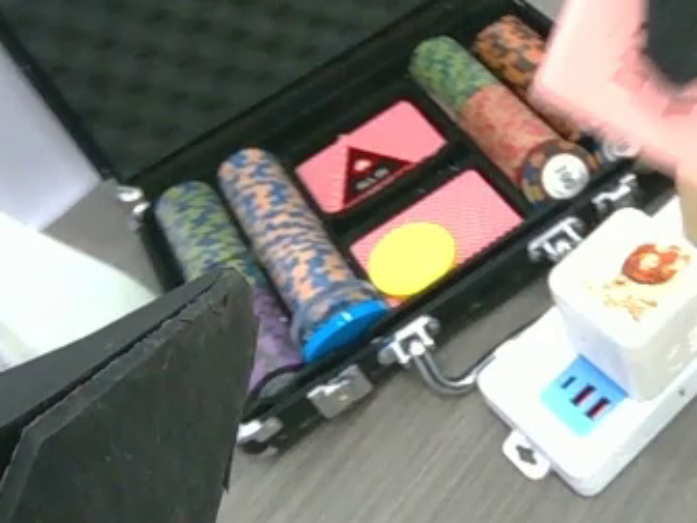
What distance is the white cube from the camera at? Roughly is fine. 14 inches
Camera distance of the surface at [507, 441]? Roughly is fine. 18 inches
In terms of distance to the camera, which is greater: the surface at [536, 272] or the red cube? not in view
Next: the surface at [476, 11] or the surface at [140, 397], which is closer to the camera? the surface at [140, 397]
